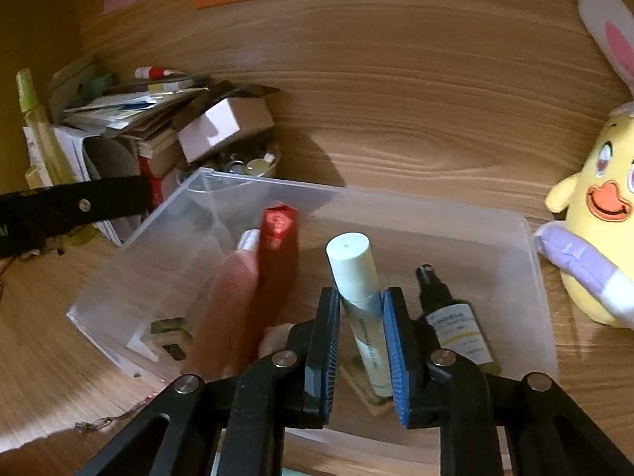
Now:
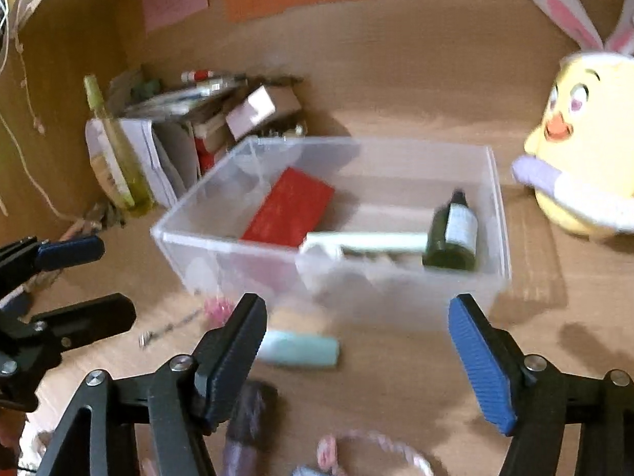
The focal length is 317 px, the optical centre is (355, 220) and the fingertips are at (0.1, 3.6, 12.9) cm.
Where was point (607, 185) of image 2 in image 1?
out of view
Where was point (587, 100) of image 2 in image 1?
out of view
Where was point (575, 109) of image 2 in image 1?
out of view
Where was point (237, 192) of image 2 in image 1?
[188, 232]
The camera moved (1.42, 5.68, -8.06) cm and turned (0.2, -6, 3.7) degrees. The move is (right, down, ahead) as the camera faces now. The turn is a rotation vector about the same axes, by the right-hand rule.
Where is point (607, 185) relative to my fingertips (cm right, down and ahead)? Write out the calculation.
Same point in image 1: out of view, so can't triangulate
Depth ≈ 18.8 cm
Right of the camera ≈ 19.7 cm
Down from the camera ≈ -2.7 cm
Offset = (right, down, depth) − fingertips = (19.7, -2.7, 18.8) − (0.1, 3.6, 12.9) = (19.6, -6.3, 5.9) cm
Is that point where the fingertips would close? no
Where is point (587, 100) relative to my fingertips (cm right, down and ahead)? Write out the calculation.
Same point in image 1: out of view, so can't triangulate
Depth ≈ 19.4 cm
Right of the camera ≈ 19.0 cm
Down from the camera ≈ -9.8 cm
Offset = (right, down, depth) − fingertips = (19.0, -9.8, 19.4) − (0.1, 3.6, 12.9) = (18.9, -13.4, 6.5) cm
Is that point where the fingertips would close? no
